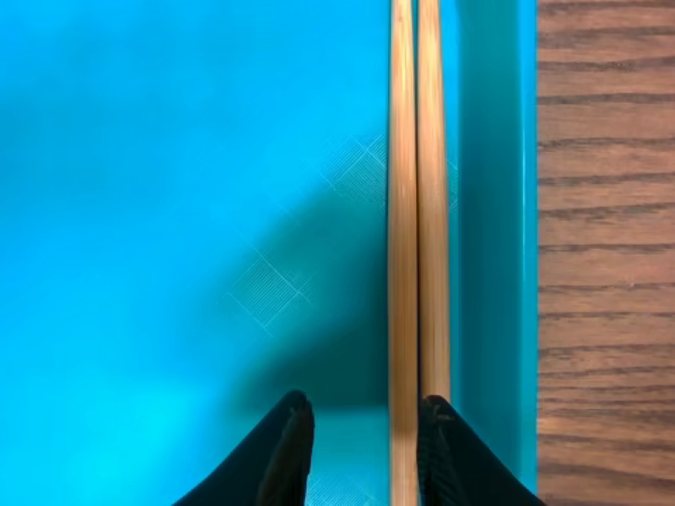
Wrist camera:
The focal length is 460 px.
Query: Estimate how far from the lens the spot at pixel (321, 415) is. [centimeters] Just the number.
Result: 11.8
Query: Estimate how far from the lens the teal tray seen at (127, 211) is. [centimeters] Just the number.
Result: 11.9
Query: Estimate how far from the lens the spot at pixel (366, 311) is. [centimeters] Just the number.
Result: 11.6
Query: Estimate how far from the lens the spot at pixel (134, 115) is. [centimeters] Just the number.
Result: 11.9
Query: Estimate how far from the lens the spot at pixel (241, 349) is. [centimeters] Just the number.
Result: 11.8
